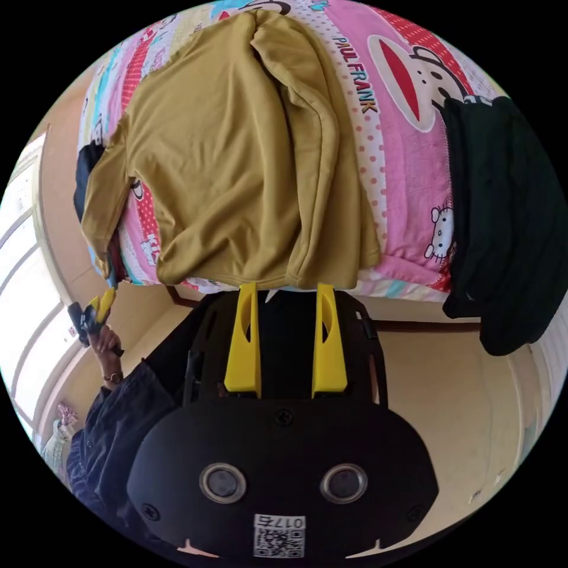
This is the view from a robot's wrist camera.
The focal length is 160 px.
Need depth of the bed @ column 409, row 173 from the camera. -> It's about 129mm away.
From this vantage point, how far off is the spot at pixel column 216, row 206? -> Roughly 213mm.
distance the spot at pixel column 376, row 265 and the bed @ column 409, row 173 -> Looks like 125mm.
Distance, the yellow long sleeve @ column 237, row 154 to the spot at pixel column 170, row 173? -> Roughly 142mm in a straight line.
